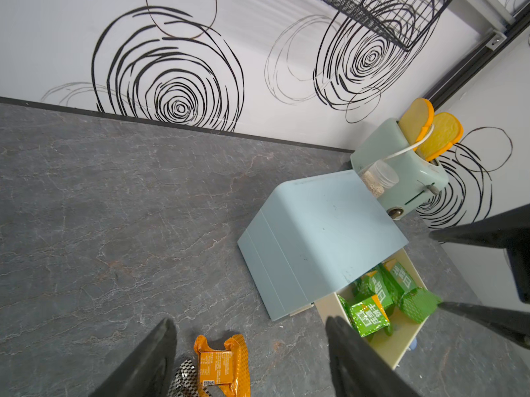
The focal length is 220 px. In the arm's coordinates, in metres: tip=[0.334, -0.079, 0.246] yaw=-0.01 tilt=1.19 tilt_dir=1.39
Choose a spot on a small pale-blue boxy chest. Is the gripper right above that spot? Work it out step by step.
Small pale-blue boxy chest: pixel (324, 233)
Going straight down, the gripper lands at: (171, 369)
Error right in the picture: about 0.124 m
Error up in the picture: about 0.113 m
Picture right, in the arm's axes = (cos(yaw), sin(yaw)) = (cos(-0.01), sin(-0.01)) = (1.000, -0.010)
Picture up, in the arm's axes = (-sin(yaw), cos(yaw)) = (0.010, 1.000)
Move = error right * picture right + error up * picture up = 0.124 * (1.000, -0.010) + 0.113 * (0.010, 1.000) = (0.125, 0.112) m
Target = tip + move = (0.334, -0.079) + (0.125, 0.112) = (0.459, 0.033) m
Length of the move = sqrt(0.125^2 + 0.112^2) = 0.168 m
Lined up (within 0.02 m)? 0.168 >= 0.02, so no
